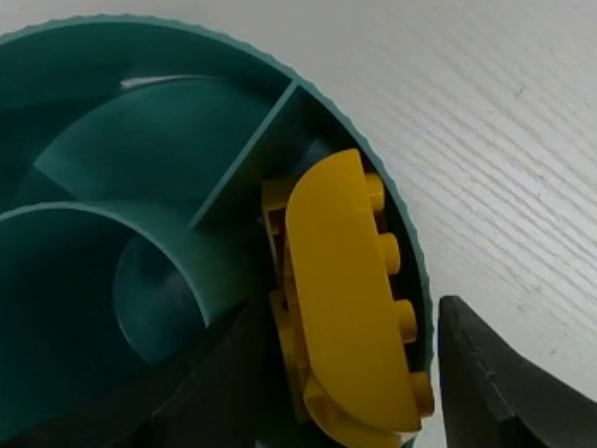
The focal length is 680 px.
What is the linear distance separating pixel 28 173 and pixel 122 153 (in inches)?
1.10

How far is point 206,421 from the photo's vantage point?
0.10m

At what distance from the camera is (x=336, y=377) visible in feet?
0.45

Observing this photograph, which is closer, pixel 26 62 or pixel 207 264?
pixel 207 264

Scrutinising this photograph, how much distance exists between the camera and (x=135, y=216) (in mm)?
142

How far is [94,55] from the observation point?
18.4 centimetres

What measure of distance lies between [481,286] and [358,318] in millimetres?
118

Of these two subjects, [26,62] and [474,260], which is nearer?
[26,62]

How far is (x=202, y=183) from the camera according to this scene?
8.55 inches

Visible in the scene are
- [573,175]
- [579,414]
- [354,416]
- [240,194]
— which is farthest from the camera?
[573,175]

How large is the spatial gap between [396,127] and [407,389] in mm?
131

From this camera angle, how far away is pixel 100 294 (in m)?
0.22

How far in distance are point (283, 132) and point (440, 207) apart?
98mm

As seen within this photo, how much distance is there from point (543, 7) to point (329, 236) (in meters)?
0.15

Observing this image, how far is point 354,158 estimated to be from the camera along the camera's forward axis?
14.7cm

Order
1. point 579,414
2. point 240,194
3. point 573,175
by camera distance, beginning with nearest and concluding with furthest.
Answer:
1. point 579,414
2. point 240,194
3. point 573,175

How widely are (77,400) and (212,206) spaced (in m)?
0.07

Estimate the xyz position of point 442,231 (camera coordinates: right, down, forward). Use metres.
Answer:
(0.053, 0.003, 0.244)

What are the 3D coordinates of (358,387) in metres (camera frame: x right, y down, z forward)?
(0.012, 0.033, 0.135)

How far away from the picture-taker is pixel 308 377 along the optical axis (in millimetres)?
143

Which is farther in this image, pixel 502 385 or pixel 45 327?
pixel 45 327

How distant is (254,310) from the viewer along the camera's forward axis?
0.14 metres

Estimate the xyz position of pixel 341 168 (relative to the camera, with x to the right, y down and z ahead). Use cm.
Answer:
(0.9, -1.2, 14.6)
